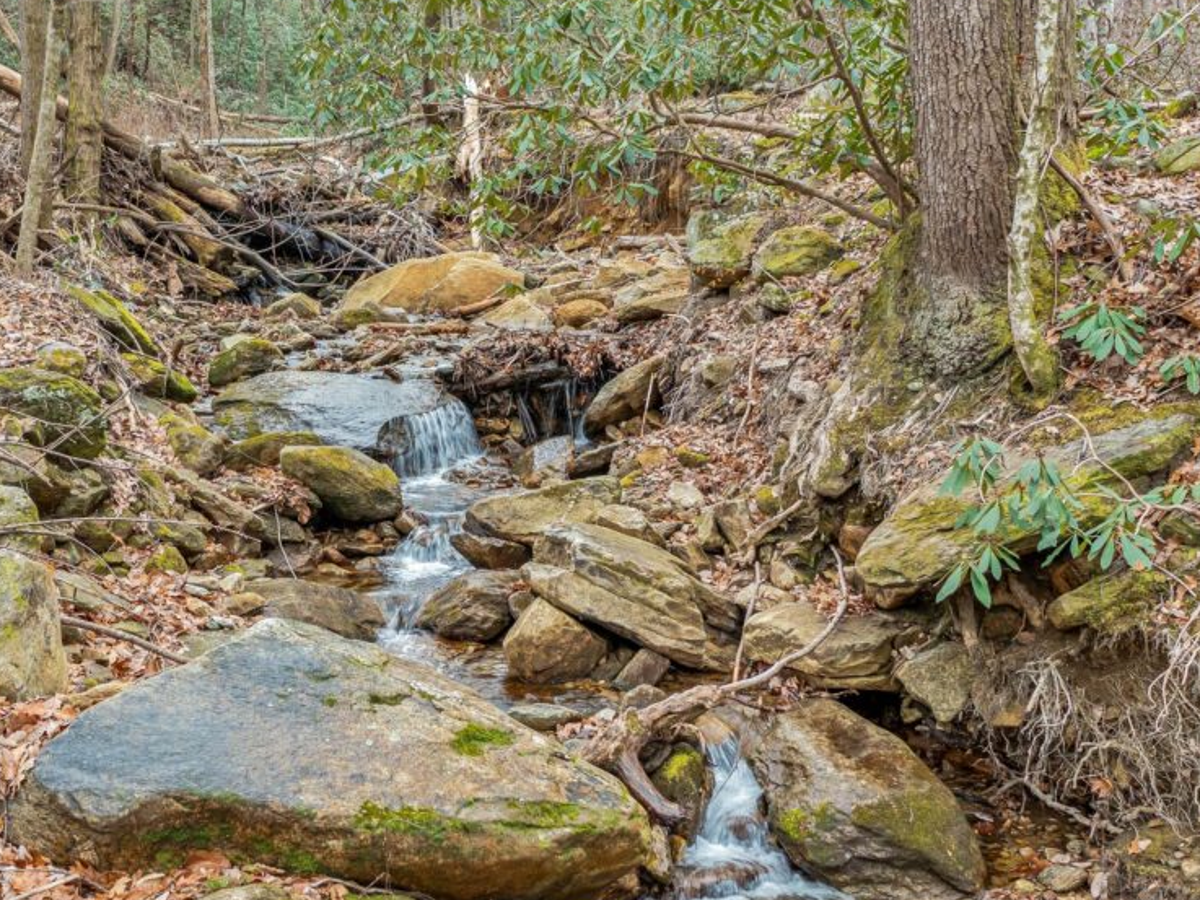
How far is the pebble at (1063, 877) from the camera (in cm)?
563.7
